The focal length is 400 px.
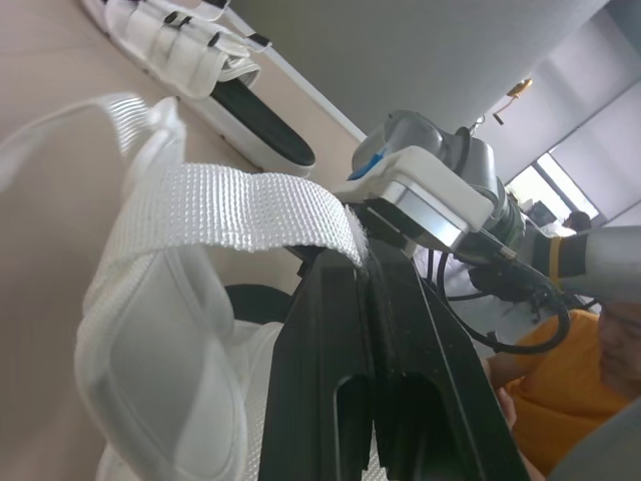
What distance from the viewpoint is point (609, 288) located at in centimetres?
32.8

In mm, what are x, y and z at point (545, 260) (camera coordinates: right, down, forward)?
(199, 20, 354)

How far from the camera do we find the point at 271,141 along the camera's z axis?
37.7cm

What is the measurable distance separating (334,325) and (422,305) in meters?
0.016

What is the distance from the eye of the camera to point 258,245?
70 mm

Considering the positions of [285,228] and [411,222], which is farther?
[411,222]

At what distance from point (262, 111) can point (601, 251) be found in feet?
1.126

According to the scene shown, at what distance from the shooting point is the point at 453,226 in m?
0.170

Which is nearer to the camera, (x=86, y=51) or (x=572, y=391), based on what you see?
(x=86, y=51)

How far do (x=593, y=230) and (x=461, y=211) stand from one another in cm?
25.8

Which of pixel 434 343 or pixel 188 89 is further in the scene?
pixel 188 89

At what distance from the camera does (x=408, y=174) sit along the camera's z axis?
0.553 feet

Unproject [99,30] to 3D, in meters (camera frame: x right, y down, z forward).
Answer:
(-0.207, -0.190, 0.361)

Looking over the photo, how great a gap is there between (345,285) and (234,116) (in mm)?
332

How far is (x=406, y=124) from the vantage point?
28.4 centimetres

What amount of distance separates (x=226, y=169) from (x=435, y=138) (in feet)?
0.761

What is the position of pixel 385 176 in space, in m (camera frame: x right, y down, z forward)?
(0.028, -0.027, 0.179)

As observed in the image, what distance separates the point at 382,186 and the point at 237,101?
264mm

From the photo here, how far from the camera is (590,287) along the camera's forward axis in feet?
1.107

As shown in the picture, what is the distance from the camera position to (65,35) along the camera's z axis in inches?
12.51

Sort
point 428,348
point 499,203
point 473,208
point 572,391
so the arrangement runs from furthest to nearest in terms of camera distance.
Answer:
point 572,391, point 499,203, point 473,208, point 428,348

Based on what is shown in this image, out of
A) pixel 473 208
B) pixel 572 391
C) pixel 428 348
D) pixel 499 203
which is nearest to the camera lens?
pixel 428 348

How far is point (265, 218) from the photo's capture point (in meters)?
0.072
